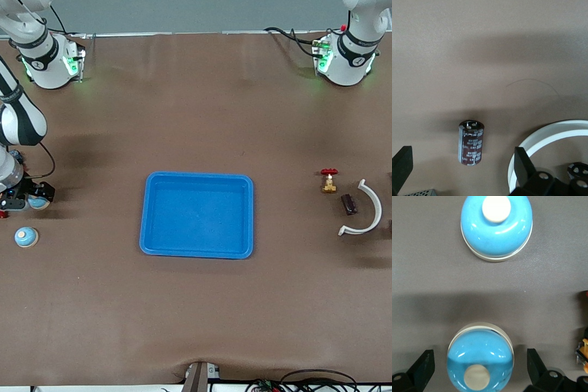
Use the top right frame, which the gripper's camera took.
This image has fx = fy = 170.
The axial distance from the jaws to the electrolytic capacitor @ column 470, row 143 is 3.3 cm.
